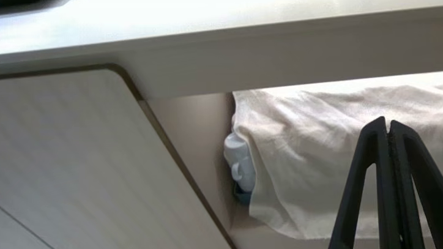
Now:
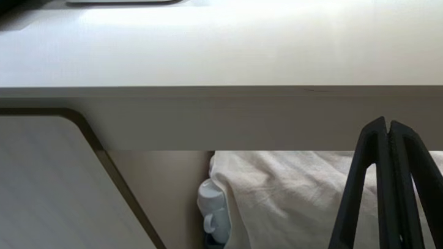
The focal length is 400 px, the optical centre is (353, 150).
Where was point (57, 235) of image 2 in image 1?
[109, 185]
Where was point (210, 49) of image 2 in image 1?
[225, 2]
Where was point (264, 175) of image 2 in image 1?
[280, 125]
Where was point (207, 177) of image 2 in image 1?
[231, 131]
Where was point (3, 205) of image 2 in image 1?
[64, 160]
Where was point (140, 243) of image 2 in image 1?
[180, 186]
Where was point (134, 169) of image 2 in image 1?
[170, 119]
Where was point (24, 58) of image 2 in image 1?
[71, 25]
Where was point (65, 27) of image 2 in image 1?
out of view
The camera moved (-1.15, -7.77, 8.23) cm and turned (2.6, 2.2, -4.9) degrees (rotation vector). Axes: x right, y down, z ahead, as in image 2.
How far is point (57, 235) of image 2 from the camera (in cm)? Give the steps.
Same point in image 1: (109, 185)
Lens distortion: small
With the camera's turn undone = (109, 185) rotated by (-2.6, -2.2, 4.9) degrees = (83, 182)
Disparity in y = 182 − 235 = -53 px
Pixels from centre = 182 − 150 = 32 px
Depth = (focal length × move down − pixels from centre × move ahead) ÷ disparity = (400 × (-7.77) − 32 × 8.23) ÷ (-53) = (-3108 − 263.36) ÷ (-53) = -3371.36 ÷ (-53) = 63.6 cm
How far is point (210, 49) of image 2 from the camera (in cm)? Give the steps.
Same point in image 1: (225, 2)
Lens distortion: small
With the camera's turn undone = (225, 2) rotated by (-2.6, -2.2, 4.9) degrees = (222, 10)
Disparity in y = 10 − 49 = -39 px
Pixels from centre = 10 − 150 = -140 px
Depth = (focal length × move down − pixels from centre × move ahead) ÷ disparity = (400 × (-7.77) − (-140) × 8.23) ÷ (-39) = (-3108 − (-1152.2)) ÷ (-39) = -1955.8 ÷ (-39) = 50.1 cm
